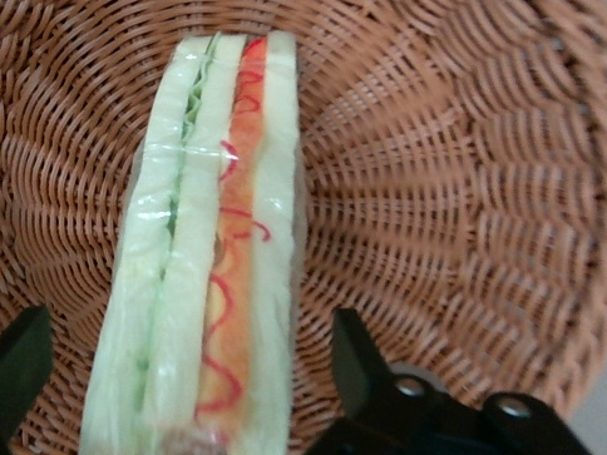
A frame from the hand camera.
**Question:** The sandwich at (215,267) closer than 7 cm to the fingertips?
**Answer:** yes

